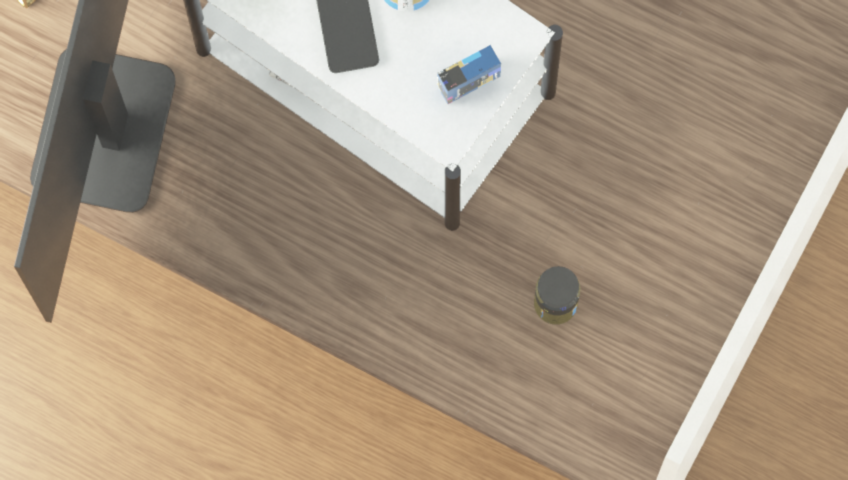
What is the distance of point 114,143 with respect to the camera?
4.926 meters

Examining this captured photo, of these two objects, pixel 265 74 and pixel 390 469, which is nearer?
pixel 265 74

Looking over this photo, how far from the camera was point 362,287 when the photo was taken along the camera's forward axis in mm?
4933

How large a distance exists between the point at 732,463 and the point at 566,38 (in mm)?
1012

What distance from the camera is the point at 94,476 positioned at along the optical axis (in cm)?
572.7

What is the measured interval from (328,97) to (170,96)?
0.277 meters

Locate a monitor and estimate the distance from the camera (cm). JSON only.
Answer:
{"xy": [91, 143], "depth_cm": 487.1}

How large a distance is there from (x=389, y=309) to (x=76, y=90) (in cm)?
57.7

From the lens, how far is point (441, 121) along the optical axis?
4658mm

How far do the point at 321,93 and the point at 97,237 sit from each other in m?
1.080

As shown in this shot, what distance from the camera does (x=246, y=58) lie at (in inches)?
196.80

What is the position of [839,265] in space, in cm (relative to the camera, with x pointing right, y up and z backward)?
(68.2, -4.2, -579.4)

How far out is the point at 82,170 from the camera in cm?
484.0

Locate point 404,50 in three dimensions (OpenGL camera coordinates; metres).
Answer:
(-0.026, 0.251, -4.679)

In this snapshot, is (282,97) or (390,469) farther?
(390,469)

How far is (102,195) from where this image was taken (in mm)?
4953

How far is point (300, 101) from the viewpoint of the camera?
16.354 feet
